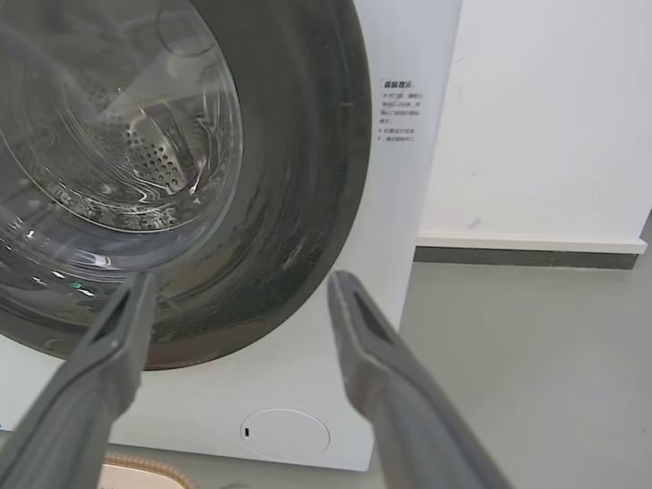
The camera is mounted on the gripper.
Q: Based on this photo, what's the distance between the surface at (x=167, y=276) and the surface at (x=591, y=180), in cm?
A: Somewhere around 97.2 cm.
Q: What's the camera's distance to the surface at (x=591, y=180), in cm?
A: Estimated at 106.7 cm.
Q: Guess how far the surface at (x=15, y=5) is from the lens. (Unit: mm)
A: It's roughly 342 mm from the lens.
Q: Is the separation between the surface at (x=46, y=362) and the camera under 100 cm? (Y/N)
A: Y.
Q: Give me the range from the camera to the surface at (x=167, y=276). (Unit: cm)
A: It's 42.9 cm away.
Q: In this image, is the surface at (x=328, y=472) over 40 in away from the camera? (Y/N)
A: N.
